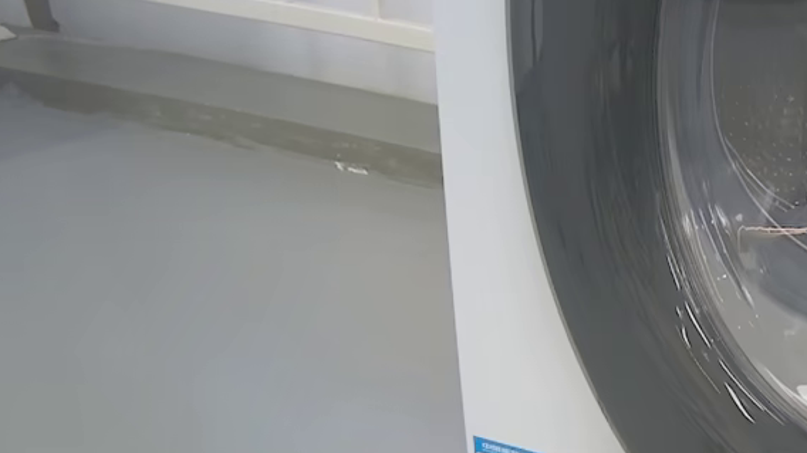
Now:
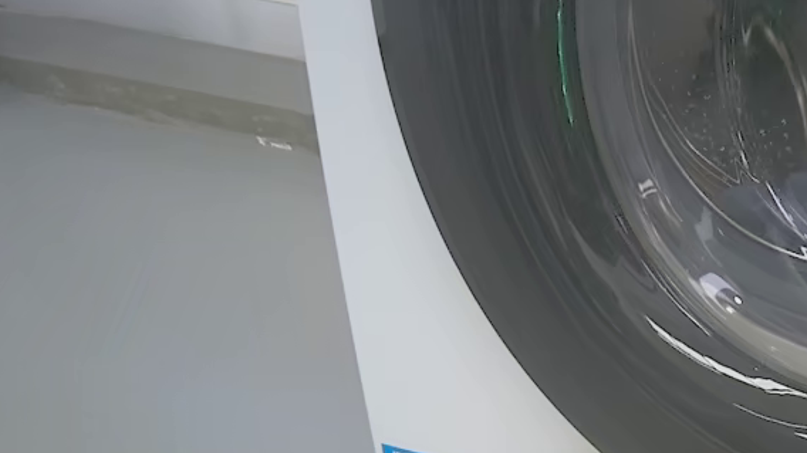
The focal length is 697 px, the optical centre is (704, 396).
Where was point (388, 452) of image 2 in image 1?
[478, 443]
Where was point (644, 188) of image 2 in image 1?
[717, 211]
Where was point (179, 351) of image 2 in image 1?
[275, 356]
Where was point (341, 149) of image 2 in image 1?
[458, 178]
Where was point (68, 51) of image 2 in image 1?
[163, 82]
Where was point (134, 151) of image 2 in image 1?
[224, 174]
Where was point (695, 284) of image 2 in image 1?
[750, 298]
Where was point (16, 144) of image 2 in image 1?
[117, 167]
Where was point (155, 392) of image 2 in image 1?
[255, 393]
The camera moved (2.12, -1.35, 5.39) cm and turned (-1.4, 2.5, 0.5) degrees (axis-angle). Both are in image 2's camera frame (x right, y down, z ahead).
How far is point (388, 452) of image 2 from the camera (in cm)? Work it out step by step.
Match in image 1: (478, 443)
Lens distortion: small
With the camera's turn undone = (478, 443) rotated by (1.4, -2.5, -0.5) degrees = (445, 429)
Shift in x = 445 − 388 = 57 px
Pixels from centre = 445 − 704 = -259 px
Depth = (focal length × move right − pixels from centre × move ahead) / shift = (697 × 2.12 − (-259) × 5.39) / 57 = (1477.64 − (-1396.01)) / 57 = 2873.65 / 57 = 50.4 cm
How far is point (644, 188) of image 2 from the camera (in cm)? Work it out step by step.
Match in image 1: (717, 211)
Lens distortion: small
With the camera's turn undone = (717, 211) rotated by (1.4, -2.5, -0.5) degrees = (685, 193)
Shift in x = 685 − 644 = 41 px
Pixels from centre = 685 − 704 = -19 px
Depth = (focal length × move right − pixels from centre × move ahead) / shift = (697 × 2.12 − (-19) × 5.39) / 41 = (1477.64 − (-102.41)) / 41 = 1580.05 / 41 = 38.5 cm
